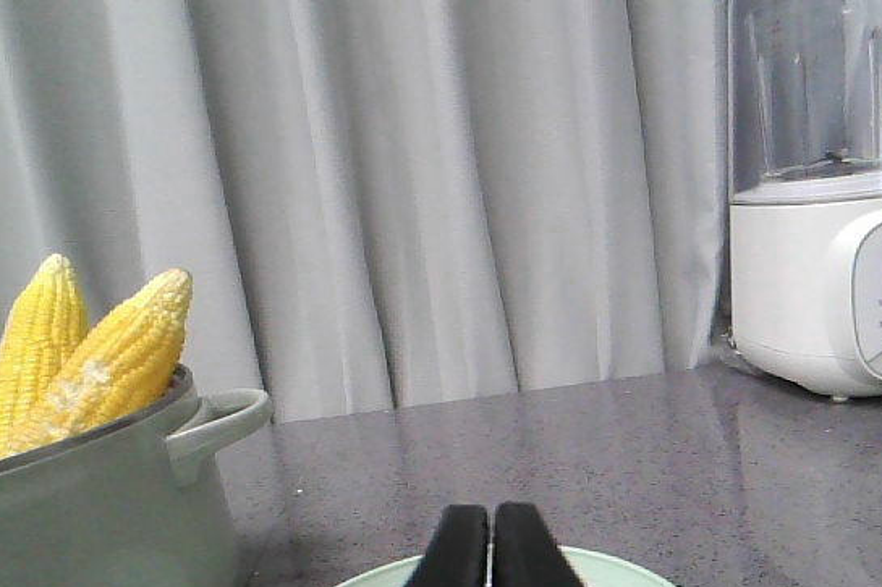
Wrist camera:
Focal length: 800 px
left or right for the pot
left
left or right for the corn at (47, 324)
left
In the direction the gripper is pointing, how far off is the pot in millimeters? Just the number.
173
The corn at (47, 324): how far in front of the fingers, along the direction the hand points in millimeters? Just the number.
323
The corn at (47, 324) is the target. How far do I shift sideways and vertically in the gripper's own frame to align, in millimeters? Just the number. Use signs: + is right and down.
(-235, 64)
